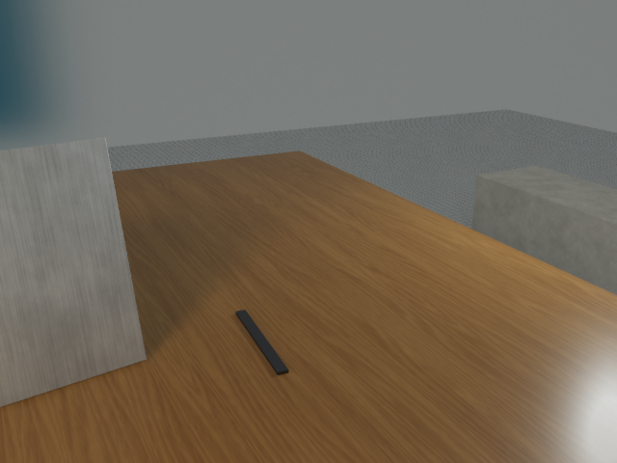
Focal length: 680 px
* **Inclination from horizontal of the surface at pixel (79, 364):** 76°
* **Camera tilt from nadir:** 70°
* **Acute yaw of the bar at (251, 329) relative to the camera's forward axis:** 22°
